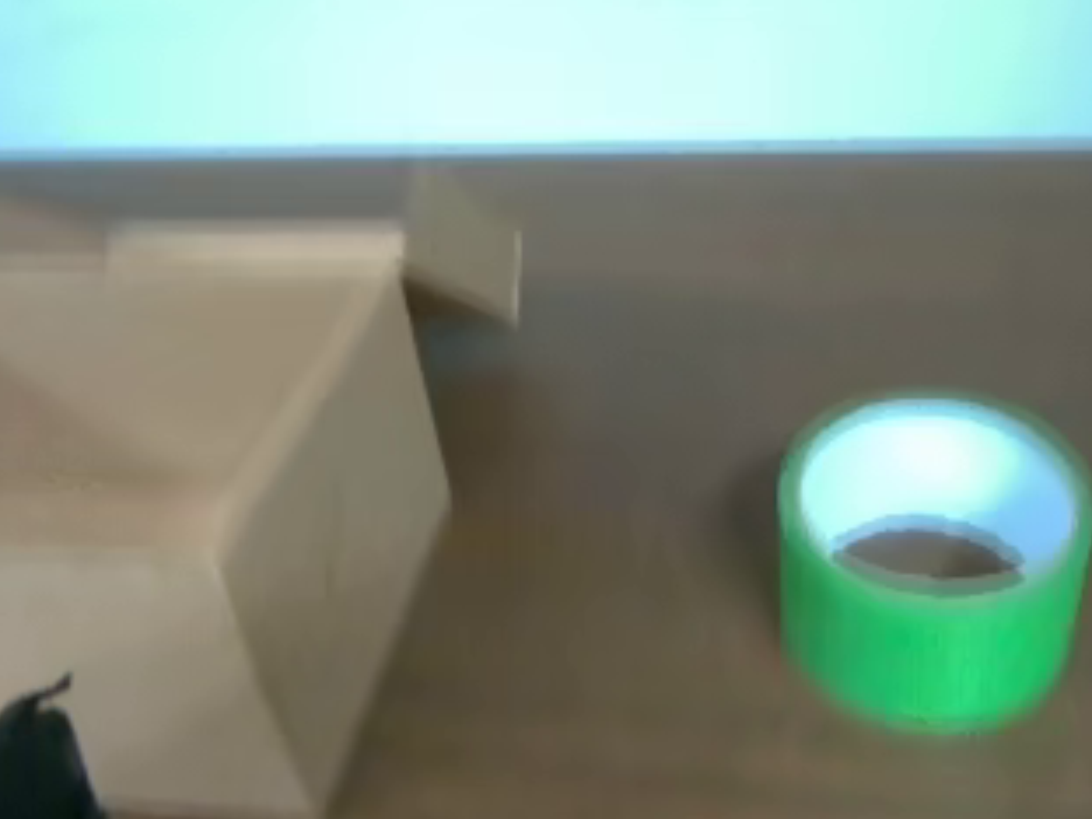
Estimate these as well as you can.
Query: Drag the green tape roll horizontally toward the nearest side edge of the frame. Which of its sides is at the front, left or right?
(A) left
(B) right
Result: B
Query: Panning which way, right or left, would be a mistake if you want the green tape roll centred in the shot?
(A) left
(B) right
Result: A
